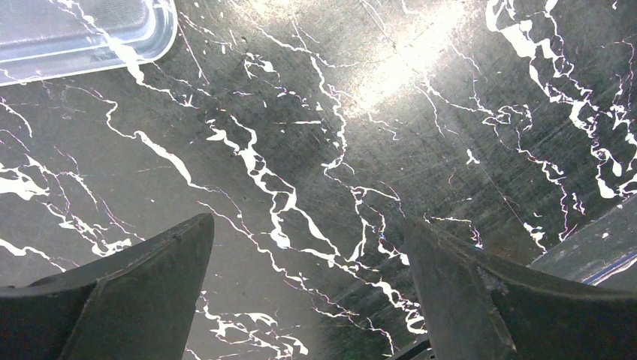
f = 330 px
### Can you tell me whether pixel x=607, y=280 or pixel x=527, y=108 is closer to the camera?
pixel x=527, y=108

### what is distance of pixel x=362, y=259 to the camera
277 mm

### What depth would a depth sensor at the camera report for pixel x=216, y=335?
301 mm

### I'm wondering how far pixel x=527, y=108 is from pixel x=473, y=312.
204 mm

### Ranking pixel x=473, y=312 and pixel x=331, y=281 by distance from the camera, which comes out farther?
pixel x=331, y=281

### From the camera, how far is pixel x=620, y=125?
244 mm

